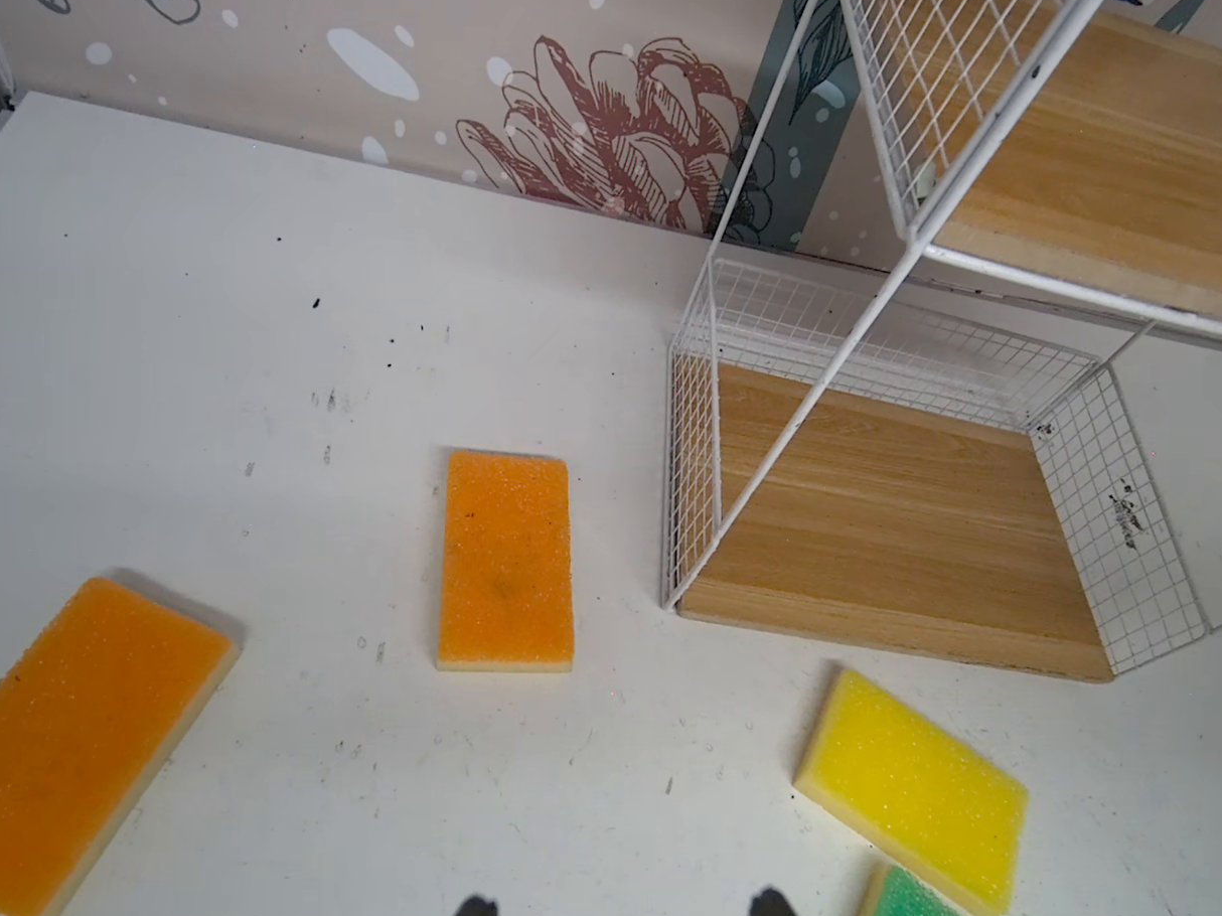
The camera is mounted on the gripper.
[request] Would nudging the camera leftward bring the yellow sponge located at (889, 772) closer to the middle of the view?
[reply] no
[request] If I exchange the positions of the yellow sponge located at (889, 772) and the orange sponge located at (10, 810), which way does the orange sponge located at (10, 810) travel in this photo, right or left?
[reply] right
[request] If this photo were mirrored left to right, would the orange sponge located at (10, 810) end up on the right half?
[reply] yes
